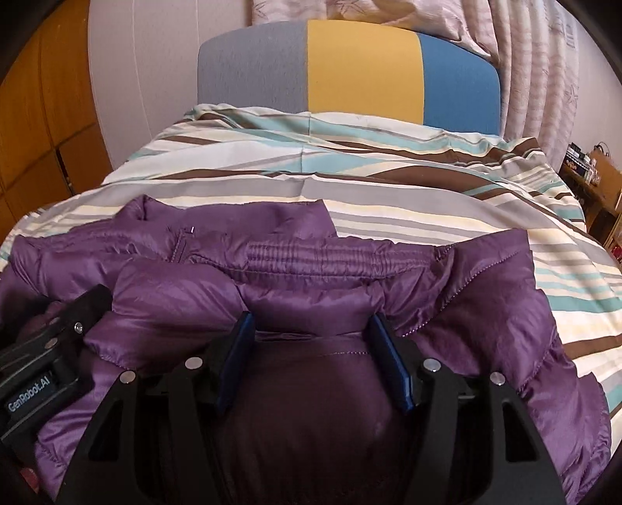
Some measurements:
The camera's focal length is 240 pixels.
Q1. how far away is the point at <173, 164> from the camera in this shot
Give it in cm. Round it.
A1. approximately 34 cm

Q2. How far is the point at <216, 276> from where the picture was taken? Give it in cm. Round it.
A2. approximately 11 cm

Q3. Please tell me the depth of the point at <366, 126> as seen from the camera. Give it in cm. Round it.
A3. approximately 62 cm

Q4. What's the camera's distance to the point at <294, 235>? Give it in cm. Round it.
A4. approximately 15 cm

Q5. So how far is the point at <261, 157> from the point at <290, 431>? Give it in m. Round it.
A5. approximately 0.37 m

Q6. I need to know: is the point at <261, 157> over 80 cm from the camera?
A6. nope

